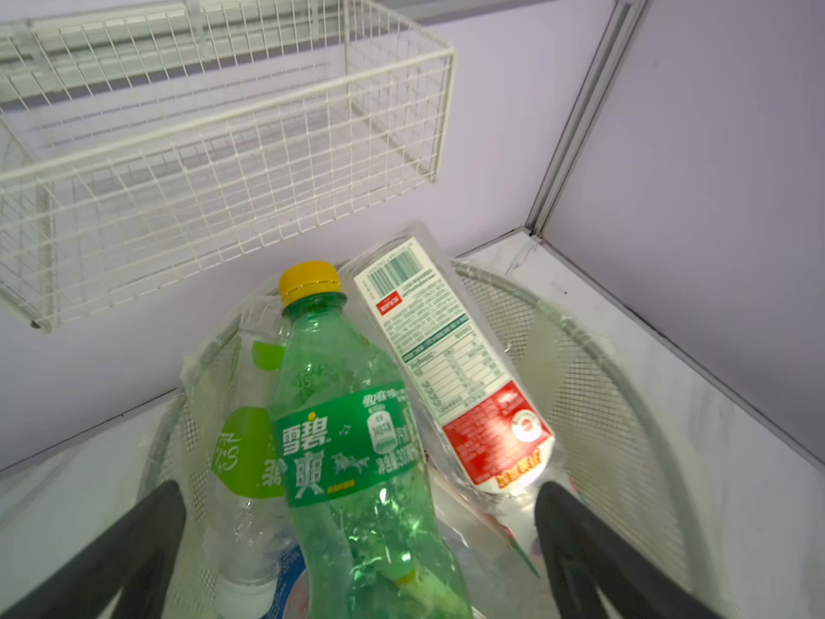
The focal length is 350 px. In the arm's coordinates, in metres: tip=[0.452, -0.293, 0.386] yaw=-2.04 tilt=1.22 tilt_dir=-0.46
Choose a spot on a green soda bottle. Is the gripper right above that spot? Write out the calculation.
Green soda bottle: at (383, 568)
Where the gripper would land: (360, 542)
Error right in the picture: about 0.008 m
Error up in the picture: about -0.006 m
Picture right, in the arm's axes = (cos(yaw), sin(yaw)) = (cos(-2.04), sin(-2.04)) = (-0.452, -0.892)
Picture up, in the arm's axes = (-sin(yaw), cos(yaw)) = (0.892, -0.452)
Move = error right * picture right + error up * picture up = 0.008 * (-0.452, -0.892) + (-0.006) * (0.892, -0.452) = (-0.009, -0.004) m
New position = tip + move = (0.452, -0.293) + (-0.009, -0.004) = (0.443, -0.297) m
Length of the move = sqrt((-0.009)^2 + (-0.004)^2) = 0.010 m
Lined up (within 0.02 m)? 0.010 < 0.02, so yes
